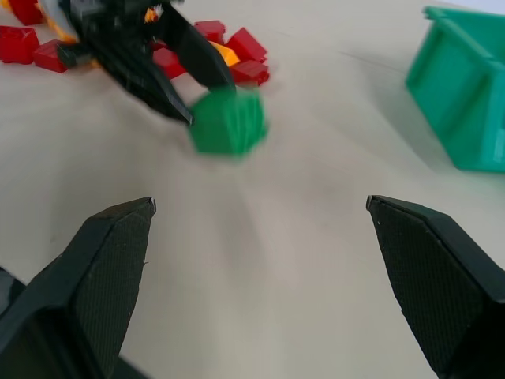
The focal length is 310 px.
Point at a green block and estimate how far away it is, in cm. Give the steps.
Pixel: (229, 126)
Edge pixels: (194, 122), (266, 122)
Apparent size = 266 - 194 = 72 px
Real size ≈ 4.3 cm
Distance from the camera = focal length * real size / apparent size = 310 * 4.3 / 72 = 18.5 cm
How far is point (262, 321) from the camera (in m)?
0.16
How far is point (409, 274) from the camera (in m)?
0.08
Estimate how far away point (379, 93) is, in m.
0.33
